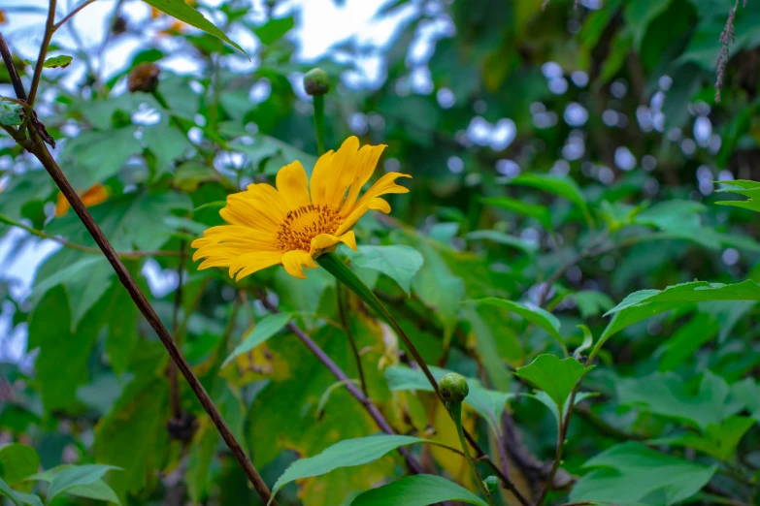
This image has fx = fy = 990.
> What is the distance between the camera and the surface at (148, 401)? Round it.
63 cm or so.
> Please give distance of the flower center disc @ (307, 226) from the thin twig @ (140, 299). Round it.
Roughly 8 cm in a straight line.
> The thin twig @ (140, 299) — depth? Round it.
Its depth is about 40 cm.
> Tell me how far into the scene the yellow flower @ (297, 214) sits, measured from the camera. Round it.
Looks like 45 cm.
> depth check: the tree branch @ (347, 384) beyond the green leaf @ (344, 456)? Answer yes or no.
Yes
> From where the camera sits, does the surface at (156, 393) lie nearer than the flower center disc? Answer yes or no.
No
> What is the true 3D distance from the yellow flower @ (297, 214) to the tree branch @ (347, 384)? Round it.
Just about 11 cm.
